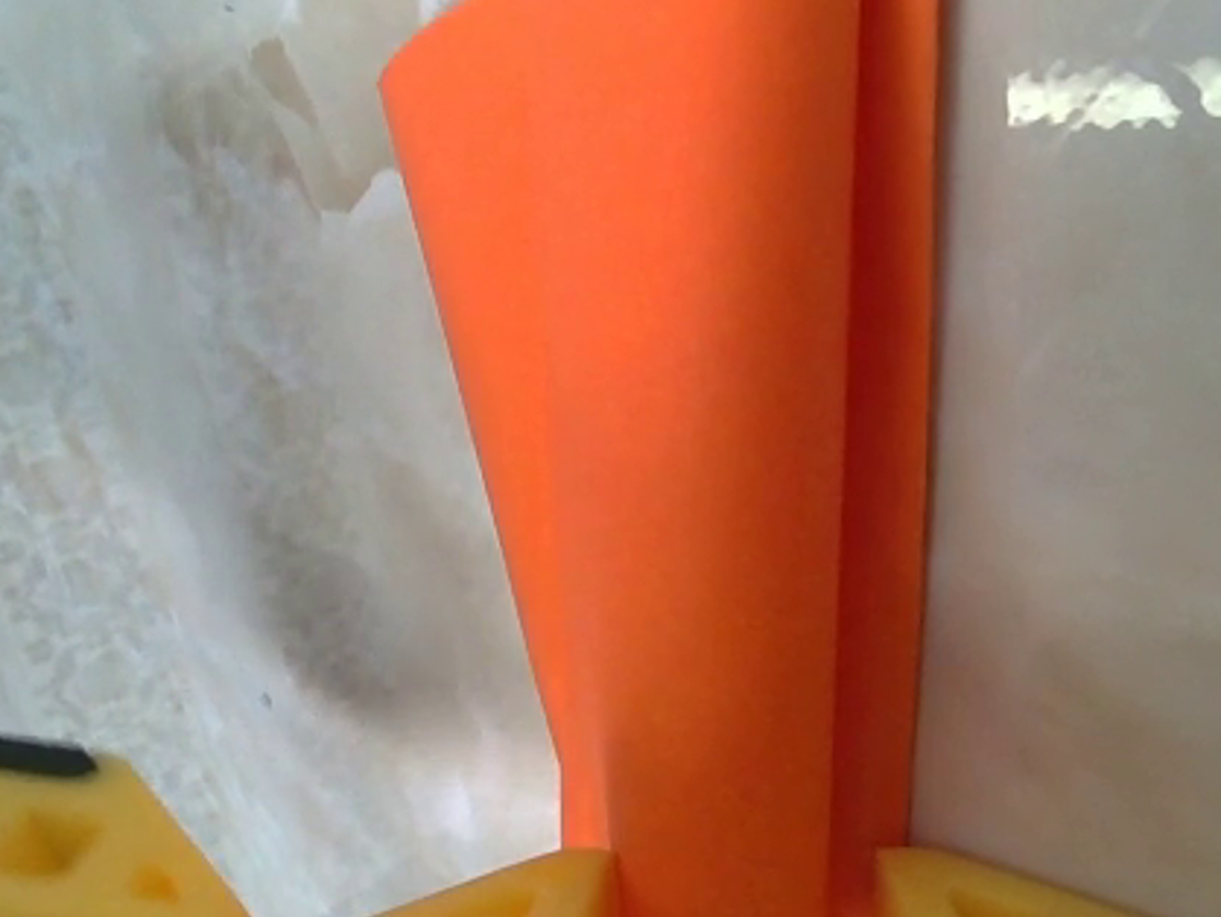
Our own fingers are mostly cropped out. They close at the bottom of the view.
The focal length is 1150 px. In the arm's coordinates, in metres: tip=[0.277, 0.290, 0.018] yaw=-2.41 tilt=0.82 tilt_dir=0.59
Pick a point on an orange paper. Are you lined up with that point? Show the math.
Orange paper: at (664, 135)
Going straight down, the gripper lands at: (747, 901)
Gap right in the picture ≈ 0.000 m
Gap up in the picture ≈ 0.060 m
Picture right, in the arm's axes = (cos(yaw), sin(yaw)) = (cos(-2.41), sin(-2.41)) = (-0.744, -0.668)
Picture up, in the arm's axes = (-sin(yaw), cos(yaw)) = (0.668, -0.744)
Move = gap right · picture right + gap up · picture up = 0.000 · (-0.744, -0.668) + 0.060 · (0.668, -0.744) = (0.040, -0.045) m
Goal = tip + move = (0.277, 0.290) + (0.040, -0.045) = (0.317, 0.245) m
Distance to move = √(0.040² + (-0.045)²) = 0.060 m
Lined up (within 0.02 m)? 0.060 ≥ 0.02, so no
